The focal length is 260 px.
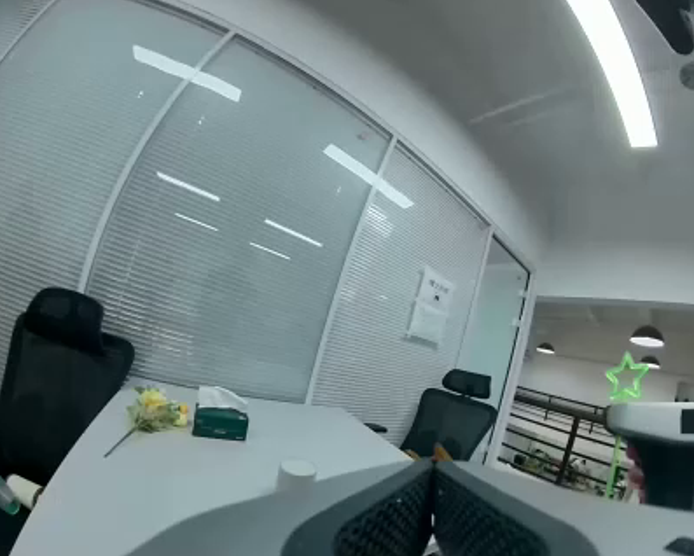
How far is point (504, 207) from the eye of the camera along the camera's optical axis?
211.6 cm

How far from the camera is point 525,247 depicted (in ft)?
7.395

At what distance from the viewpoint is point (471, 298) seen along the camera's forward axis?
1876 millimetres

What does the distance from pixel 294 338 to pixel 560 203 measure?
3.253m

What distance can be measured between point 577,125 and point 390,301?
2294 mm

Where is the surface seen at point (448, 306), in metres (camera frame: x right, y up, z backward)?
(0.701, -0.189, -1.746)

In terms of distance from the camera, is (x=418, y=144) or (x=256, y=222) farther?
(x=418, y=144)

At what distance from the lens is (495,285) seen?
2106 mm

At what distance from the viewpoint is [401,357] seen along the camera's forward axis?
1555mm

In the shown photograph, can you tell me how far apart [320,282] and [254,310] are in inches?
13.57

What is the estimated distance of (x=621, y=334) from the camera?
3240 millimetres

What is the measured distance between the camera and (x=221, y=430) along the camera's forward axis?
2.264ft

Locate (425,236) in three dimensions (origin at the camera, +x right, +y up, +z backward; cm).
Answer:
(50.2, 28.2, -170.0)

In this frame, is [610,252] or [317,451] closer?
[317,451]

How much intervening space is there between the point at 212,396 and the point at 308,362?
618 millimetres

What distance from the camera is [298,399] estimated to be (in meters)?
1.262

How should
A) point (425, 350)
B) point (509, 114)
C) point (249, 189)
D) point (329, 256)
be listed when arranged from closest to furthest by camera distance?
point (249, 189) < point (329, 256) < point (425, 350) < point (509, 114)

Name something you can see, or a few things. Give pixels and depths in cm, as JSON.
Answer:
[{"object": "cup", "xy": [296, 471], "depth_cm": 45.8}]
